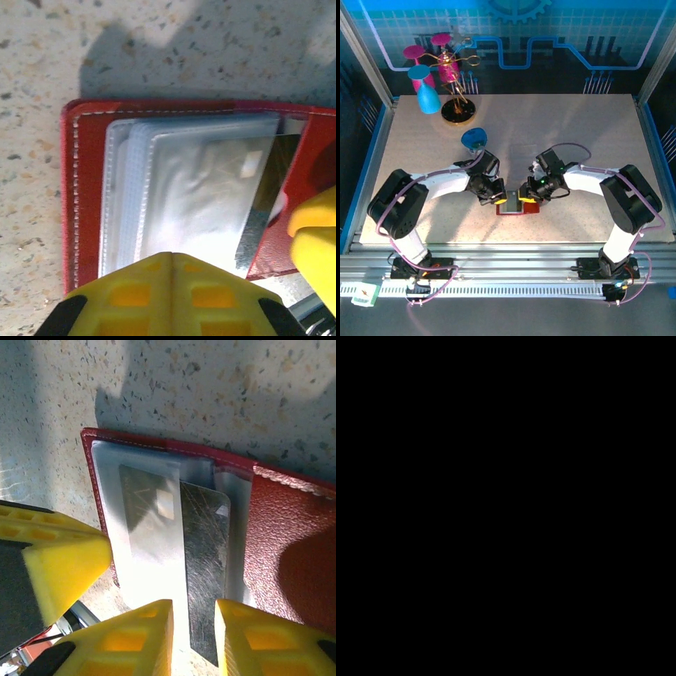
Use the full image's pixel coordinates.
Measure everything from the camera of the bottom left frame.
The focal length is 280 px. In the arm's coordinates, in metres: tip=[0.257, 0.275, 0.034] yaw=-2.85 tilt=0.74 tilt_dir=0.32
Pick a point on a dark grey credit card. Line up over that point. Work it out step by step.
Dark grey credit card: pixel (206, 543)
Going straight down, the gripper lands at: (220, 590)
Offset right in the image: about -0.006 m
Offset up in the image: about 0.018 m
Image right, in the arm's axes = (cos(yaw), sin(yaw)) = (cos(-2.85), sin(-2.85)) = (-0.958, -0.287)
Image up, in the arm's axes = (-sin(yaw), cos(yaw)) = (0.287, -0.958)
Move = offset right * image right + offset up * image up = -0.006 * (-0.958, -0.287) + 0.018 * (0.287, -0.958) = (0.011, -0.016) m
New position = tip + move = (0.257, 0.275) + (0.011, -0.016) = (0.268, 0.259) m
Length of the move = sqrt(0.011^2 + (-0.016)^2) = 0.019 m
Lined up before moving (within 0.02 m)? 0.019 < 0.02, so yes
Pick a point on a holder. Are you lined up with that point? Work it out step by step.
Holder: pixel (301, 536)
Going straight down, the gripper lands at: (220, 590)
Offset right in the image: about 0.025 m
Offset up in the image: about 0.033 m
Image right, in the arm's axes = (cos(yaw), sin(yaw)) = (cos(-2.85), sin(-2.85)) = (-0.958, -0.287)
Image up, in the arm's axes = (-sin(yaw), cos(yaw)) = (0.287, -0.958)
Move = offset right * image right + offset up * image up = 0.025 * (-0.958, -0.287) + 0.033 * (0.287, -0.958) = (-0.014, -0.039) m
New position = tip + move = (0.257, 0.275) + (-0.014, -0.039) = (0.243, 0.236) m
Length of the move = sqrt((-0.014)^2 + (-0.039)^2) = 0.041 m
Lined up (within 0.02 m)? 0.041 >= 0.02, so no
